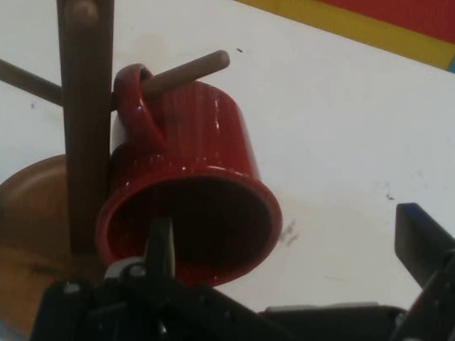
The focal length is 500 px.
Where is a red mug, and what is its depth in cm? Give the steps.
Pixel: (183, 165)
Endpoints: (110, 167), (265, 186)
Apparent size = √((265 − 110)² + (186 − 167)²) = 156 px
True size ≈ 8.3 cm
Distance from the camera = focal length × true size ÷ apparent size = 500 × 8.3 ÷ 156 = 26.6 cm
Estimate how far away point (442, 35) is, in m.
0.807
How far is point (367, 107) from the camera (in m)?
0.513
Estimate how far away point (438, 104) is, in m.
0.532
